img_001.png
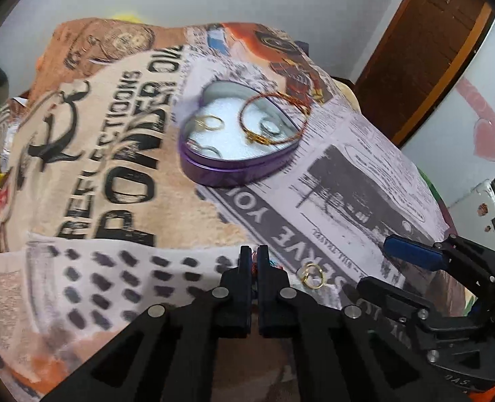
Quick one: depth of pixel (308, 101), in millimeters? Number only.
280
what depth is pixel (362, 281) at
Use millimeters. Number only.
108
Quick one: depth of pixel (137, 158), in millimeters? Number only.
138
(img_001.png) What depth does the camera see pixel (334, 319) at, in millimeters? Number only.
63
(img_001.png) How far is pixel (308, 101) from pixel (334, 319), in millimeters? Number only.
298
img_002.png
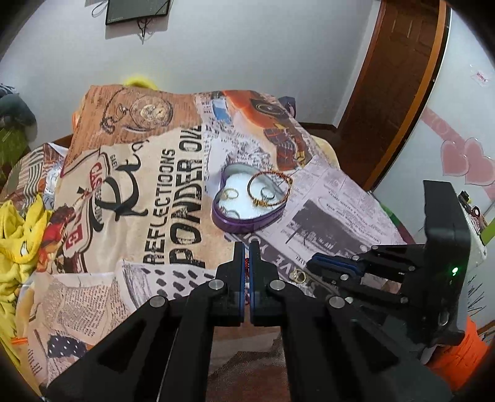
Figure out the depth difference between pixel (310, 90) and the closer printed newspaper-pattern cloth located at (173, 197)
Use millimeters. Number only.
1321
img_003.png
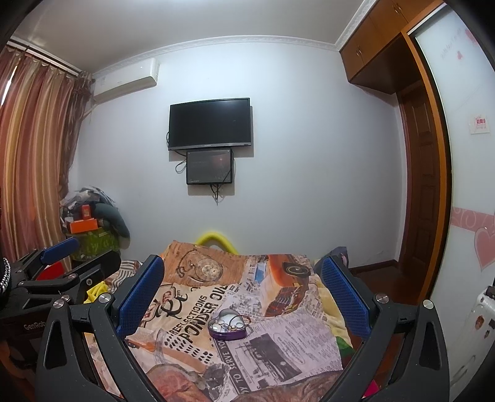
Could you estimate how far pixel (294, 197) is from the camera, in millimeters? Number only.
1635
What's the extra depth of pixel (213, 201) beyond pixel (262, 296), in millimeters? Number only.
1045
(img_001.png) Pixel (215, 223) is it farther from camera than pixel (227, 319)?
Yes
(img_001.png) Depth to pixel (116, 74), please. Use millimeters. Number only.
174
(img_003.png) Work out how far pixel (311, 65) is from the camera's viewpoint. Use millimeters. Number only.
1481
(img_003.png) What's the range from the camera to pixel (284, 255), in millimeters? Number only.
1007
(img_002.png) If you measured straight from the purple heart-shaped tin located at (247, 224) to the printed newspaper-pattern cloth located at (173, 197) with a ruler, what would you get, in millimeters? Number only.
108
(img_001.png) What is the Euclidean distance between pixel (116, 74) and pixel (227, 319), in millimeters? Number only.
265
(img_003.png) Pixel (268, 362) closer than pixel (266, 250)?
Yes
